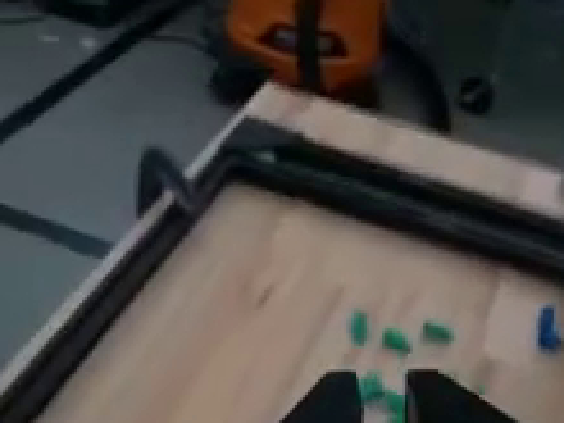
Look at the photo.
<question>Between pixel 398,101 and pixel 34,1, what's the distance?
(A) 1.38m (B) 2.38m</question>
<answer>A</answer>
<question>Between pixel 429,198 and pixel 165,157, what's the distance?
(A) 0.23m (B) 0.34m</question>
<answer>A</answer>
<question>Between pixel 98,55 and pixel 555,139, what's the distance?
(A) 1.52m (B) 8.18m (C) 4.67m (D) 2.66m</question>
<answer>A</answer>
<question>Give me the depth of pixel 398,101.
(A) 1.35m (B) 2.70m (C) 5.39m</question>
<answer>B</answer>
